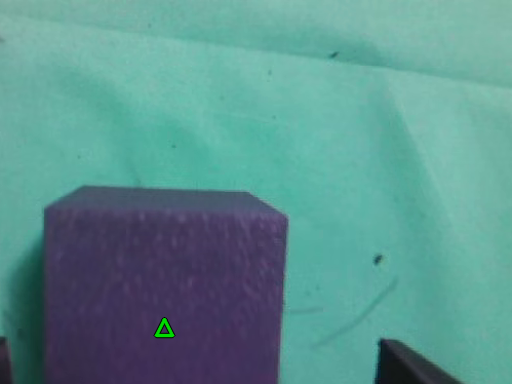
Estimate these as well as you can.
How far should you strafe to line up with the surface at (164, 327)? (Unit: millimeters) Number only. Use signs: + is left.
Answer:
+6
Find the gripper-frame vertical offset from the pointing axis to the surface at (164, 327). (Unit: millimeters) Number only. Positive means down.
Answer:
-2
